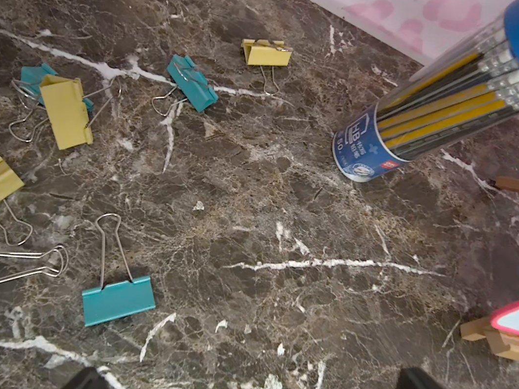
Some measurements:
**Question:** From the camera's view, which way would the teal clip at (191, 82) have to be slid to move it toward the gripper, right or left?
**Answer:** right

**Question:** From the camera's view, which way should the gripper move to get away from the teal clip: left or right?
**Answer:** right

